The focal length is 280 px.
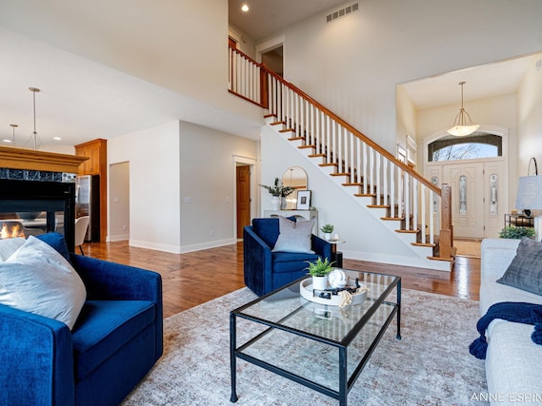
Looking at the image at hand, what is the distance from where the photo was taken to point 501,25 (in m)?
4.31

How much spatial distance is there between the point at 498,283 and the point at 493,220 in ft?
21.1

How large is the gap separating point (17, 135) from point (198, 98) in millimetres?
5306

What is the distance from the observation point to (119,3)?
3404 millimetres

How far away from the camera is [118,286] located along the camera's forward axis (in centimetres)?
172

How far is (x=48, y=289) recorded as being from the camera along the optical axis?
3.99ft

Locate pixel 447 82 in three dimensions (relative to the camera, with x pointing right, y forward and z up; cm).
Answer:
(370, 591, 254)

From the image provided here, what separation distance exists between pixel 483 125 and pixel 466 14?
10.4 ft

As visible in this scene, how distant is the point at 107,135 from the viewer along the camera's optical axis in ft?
21.8

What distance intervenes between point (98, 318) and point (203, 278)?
2.33 m

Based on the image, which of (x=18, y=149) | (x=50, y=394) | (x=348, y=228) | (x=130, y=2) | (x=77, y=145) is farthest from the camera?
(x=77, y=145)

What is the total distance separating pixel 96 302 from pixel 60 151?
29.1ft

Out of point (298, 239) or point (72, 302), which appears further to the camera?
point (298, 239)

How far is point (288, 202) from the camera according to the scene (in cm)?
547

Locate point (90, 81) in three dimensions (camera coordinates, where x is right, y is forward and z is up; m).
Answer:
(-2.35, 3.64, 1.59)

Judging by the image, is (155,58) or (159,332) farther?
(155,58)

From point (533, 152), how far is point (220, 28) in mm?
5661

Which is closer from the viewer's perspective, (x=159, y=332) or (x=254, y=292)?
(x=159, y=332)

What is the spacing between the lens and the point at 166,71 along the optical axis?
3.92m

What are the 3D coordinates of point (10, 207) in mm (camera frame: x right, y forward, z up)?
(-2243, 2394, -41)

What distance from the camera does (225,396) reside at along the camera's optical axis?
147 cm

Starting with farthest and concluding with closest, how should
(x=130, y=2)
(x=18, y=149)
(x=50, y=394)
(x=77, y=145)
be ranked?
(x=77, y=145)
(x=130, y=2)
(x=18, y=149)
(x=50, y=394)

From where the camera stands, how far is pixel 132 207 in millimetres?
6315
